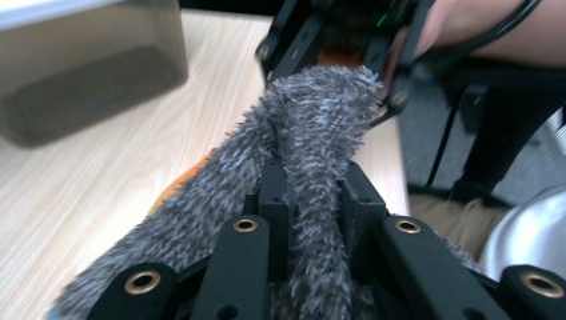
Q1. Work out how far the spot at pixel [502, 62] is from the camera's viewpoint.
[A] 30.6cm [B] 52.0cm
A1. A

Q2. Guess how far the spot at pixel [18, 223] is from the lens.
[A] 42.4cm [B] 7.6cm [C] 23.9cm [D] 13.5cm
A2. C

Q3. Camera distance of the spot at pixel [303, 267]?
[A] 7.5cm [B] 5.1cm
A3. A

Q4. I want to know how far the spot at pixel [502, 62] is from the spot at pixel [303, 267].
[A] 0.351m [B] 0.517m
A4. A

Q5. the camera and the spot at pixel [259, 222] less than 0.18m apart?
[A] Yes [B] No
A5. A

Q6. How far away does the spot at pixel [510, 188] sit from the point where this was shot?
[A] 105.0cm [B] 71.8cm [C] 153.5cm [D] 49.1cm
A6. A

